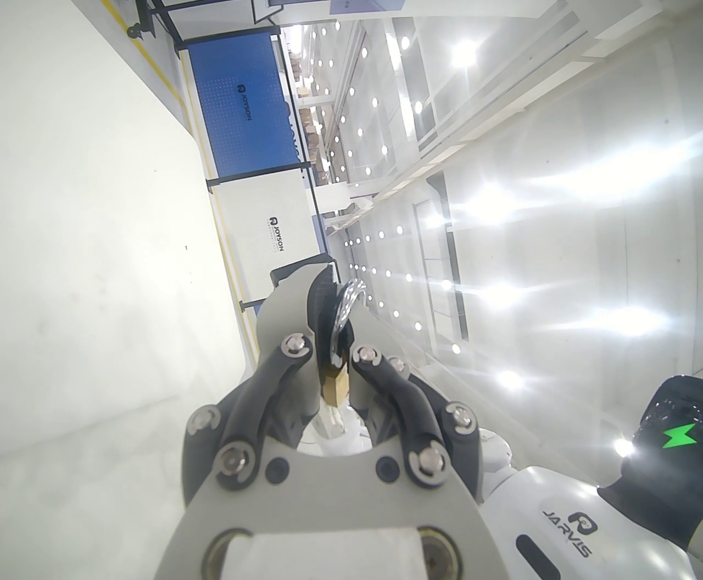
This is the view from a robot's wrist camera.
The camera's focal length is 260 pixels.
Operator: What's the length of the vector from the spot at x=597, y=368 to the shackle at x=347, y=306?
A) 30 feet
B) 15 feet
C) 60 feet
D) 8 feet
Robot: B
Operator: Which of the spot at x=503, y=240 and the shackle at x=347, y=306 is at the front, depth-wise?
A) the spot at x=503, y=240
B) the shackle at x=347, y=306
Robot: B
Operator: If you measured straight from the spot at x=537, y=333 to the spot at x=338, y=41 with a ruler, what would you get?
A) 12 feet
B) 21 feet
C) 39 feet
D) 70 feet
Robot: B
